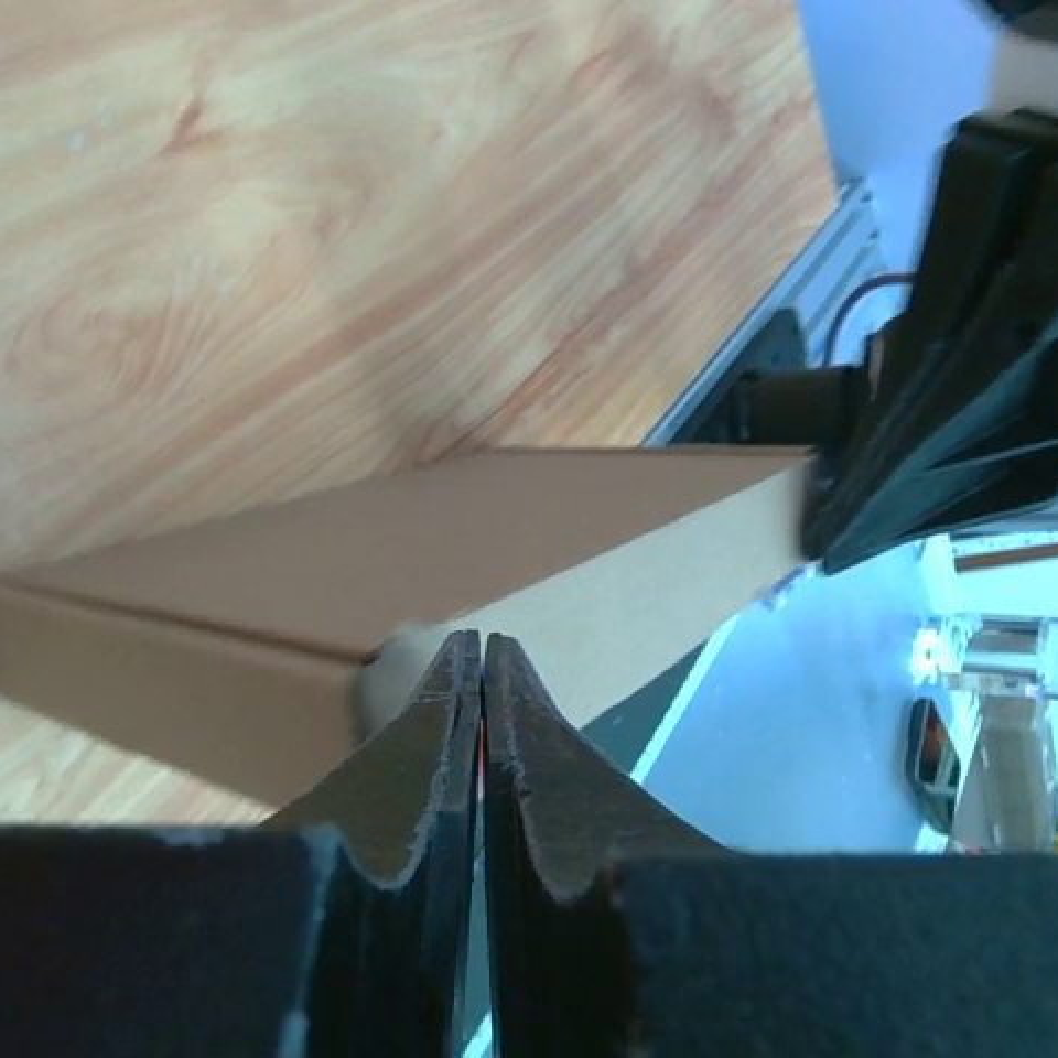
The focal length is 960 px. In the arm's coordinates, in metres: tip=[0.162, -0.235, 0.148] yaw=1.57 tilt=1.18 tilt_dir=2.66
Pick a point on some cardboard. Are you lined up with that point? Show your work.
Cardboard: at (228, 640)
Spot straight below the gripper: (59, 627)
Error right in the image ~ -0.016 m (measured in the arm's xy plane; from this camera angle, the point appears right of the landing spot)
Error up in the image ~ 0.001 m
Image right, in the arm's axes = (cos(yaw), sin(yaw)) = (cos(1.57), sin(1.57)) = (0.001, 1.000)
Image up, in the arm's axes = (-sin(yaw), cos(yaw)) = (-1.000, 0.001)
Move = error right * image right + error up * image up = -0.016 * (0.001, 1.000) + 0.001 * (-1.000, 0.001) = (-0.001, -0.016) m
Target = tip + move = (0.162, -0.235) + (-0.001, -0.016) = (0.161, -0.251) m
Distance to move = sqrt((-0.001)**2 + (-0.016)**2) = 0.016 m
Lined up (within 0.02 m)? 0.016 < 0.02, so yes
